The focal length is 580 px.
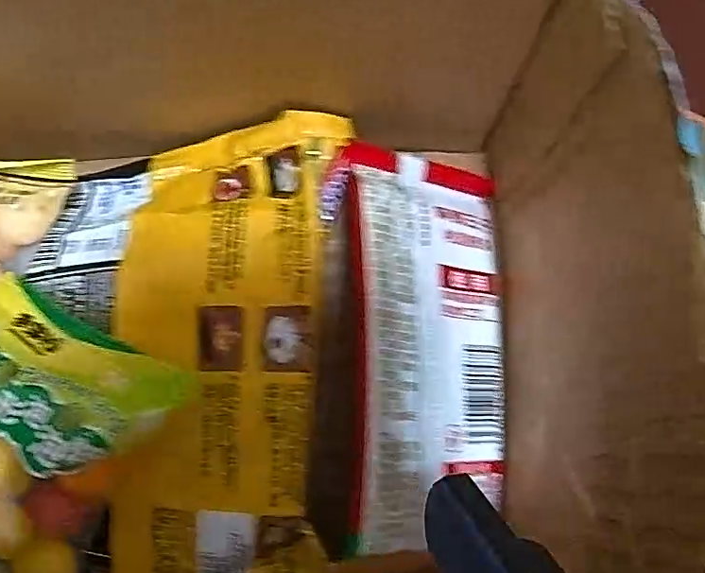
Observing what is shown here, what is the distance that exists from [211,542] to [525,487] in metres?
0.091

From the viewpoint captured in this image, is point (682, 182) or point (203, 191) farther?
point (203, 191)

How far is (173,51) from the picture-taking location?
141 millimetres

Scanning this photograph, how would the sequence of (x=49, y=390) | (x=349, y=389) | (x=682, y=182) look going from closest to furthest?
(x=682, y=182) < (x=49, y=390) < (x=349, y=389)

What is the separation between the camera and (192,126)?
0.172m

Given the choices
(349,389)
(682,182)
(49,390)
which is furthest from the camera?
(349,389)

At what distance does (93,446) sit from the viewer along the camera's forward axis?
12.1 cm

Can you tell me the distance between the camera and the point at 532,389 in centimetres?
16.5

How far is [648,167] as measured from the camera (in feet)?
0.362

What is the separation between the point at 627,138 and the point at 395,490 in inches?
4.09

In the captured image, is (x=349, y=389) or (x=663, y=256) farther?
(x=349, y=389)

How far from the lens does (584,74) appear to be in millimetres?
128

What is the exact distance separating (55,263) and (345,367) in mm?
90

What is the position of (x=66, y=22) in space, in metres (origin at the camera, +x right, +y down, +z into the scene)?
(-0.068, -0.069, 0.125)

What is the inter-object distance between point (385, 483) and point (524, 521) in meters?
0.048

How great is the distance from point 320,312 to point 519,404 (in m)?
0.070

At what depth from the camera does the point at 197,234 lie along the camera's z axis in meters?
0.155

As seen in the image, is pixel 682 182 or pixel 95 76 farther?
pixel 95 76

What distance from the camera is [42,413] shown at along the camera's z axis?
121 millimetres

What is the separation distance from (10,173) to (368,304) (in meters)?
0.118

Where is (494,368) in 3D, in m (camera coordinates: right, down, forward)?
(0.045, 0.024, 0.178)

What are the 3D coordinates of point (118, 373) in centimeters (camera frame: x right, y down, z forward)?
(-5.5, 2.0, 12.9)

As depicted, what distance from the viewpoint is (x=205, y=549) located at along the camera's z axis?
0.135m
